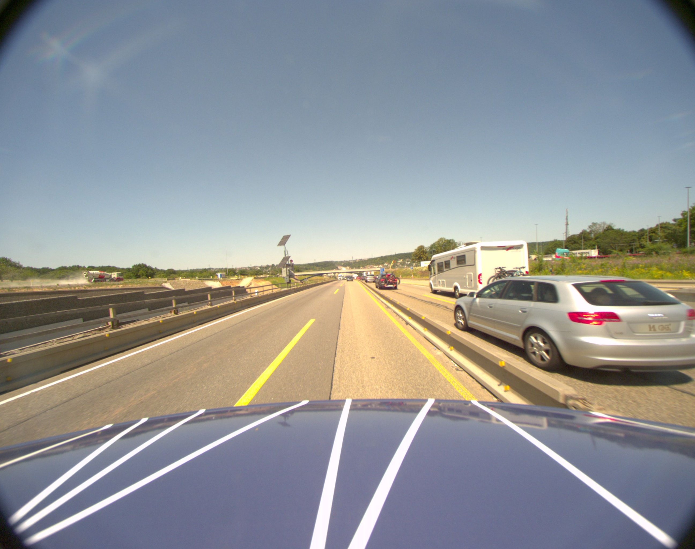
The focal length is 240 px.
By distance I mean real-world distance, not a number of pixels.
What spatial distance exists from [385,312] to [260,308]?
22.5 ft

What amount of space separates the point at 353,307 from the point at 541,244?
333 inches

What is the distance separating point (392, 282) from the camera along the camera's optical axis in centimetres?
2167

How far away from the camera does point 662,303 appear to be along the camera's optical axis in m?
2.57

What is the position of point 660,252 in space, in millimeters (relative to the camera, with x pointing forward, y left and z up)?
(29342, -37418, 2961)

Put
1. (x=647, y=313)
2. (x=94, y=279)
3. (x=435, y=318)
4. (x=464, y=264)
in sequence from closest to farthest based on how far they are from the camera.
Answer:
(x=647, y=313) < (x=435, y=318) < (x=464, y=264) < (x=94, y=279)

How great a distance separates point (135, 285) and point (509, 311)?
101m

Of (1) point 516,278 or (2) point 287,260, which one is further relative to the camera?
(2) point 287,260

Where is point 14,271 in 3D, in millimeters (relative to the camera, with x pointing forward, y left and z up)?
(77425, 105960, 1843)

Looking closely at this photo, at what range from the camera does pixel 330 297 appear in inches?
704

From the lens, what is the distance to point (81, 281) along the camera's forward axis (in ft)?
233

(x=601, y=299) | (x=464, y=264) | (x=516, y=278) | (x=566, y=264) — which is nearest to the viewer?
(x=601, y=299)

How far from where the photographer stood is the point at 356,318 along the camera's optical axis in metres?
9.17

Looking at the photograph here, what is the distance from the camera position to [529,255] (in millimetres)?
10171

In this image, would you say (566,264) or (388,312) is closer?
(388,312)

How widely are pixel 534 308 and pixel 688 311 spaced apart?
1.39 m

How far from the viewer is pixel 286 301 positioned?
15.5 meters

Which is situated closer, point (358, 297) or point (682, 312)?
point (682, 312)

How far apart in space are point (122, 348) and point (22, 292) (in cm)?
8653

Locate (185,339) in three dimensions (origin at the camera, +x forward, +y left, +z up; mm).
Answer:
(6918, 4619, -1768)

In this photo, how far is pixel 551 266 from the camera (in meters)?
25.6

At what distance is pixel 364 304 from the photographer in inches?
514

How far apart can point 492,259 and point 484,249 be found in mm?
495
